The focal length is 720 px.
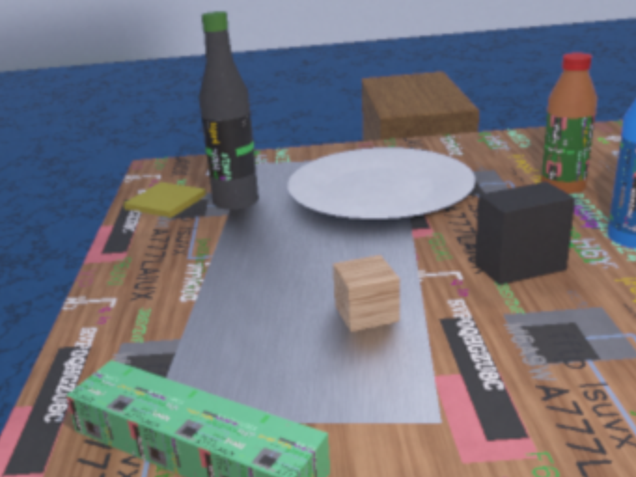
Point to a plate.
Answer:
(381,183)

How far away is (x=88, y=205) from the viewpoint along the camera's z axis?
272.5 centimetres

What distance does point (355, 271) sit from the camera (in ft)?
2.12

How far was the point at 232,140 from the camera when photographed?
33.90 inches

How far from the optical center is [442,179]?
92.4 cm

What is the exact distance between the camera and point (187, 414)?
0.49m

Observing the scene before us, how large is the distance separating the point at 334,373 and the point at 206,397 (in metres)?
0.12

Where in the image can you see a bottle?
[569,125]

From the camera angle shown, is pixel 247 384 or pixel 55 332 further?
pixel 55 332

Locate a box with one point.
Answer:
(204, 438)

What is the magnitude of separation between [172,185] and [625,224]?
0.55 metres

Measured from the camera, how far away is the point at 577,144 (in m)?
0.86

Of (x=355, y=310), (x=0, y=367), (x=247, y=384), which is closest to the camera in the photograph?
(x=247, y=384)

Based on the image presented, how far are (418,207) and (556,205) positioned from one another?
0.632 feet

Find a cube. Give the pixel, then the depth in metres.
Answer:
(366, 293), 0.628 metres

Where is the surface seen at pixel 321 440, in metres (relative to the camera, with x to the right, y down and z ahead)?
(0.002, 0.132, 0.467)

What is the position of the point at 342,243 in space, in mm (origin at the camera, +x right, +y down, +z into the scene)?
(26, 5, 799)

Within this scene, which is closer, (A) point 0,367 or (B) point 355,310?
(B) point 355,310

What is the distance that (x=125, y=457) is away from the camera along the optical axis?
20.13 inches

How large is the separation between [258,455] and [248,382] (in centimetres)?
12.9

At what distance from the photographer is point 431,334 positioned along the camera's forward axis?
0.63 meters
